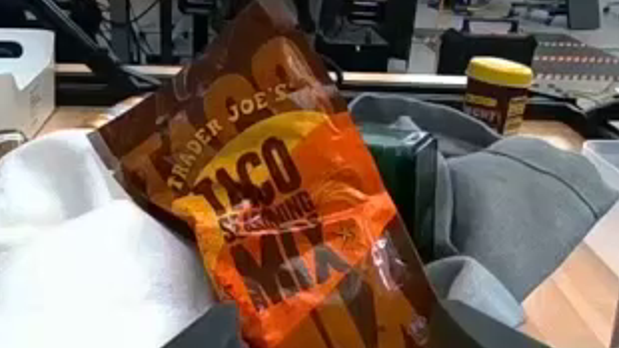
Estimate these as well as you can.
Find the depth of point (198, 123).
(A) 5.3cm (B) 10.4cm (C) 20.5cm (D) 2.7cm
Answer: (C) 20.5cm
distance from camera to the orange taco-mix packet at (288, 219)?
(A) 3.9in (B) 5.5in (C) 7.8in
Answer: (C) 7.8in
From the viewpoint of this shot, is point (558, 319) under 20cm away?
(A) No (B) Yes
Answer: (A) No
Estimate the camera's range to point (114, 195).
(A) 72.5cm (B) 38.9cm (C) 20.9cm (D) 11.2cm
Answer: (C) 20.9cm
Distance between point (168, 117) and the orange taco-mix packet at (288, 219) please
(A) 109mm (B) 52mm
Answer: (B) 52mm
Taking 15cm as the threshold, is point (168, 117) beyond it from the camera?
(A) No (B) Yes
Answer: (B) Yes
